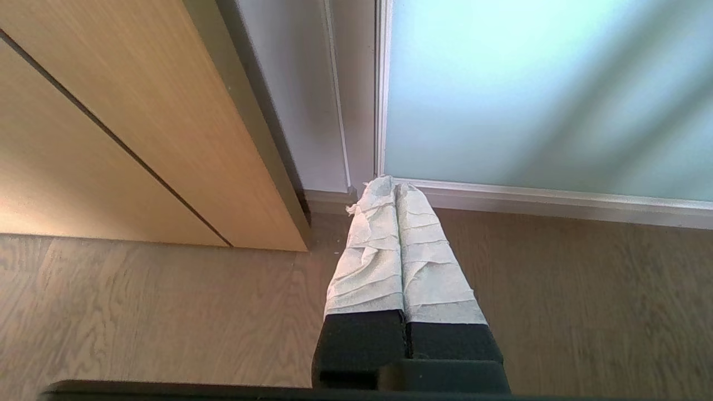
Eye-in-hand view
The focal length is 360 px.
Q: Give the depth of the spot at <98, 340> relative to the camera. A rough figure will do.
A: 65 centimeters
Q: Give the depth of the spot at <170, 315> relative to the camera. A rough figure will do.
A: 67 centimeters
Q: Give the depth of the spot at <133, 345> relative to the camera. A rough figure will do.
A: 65 centimeters
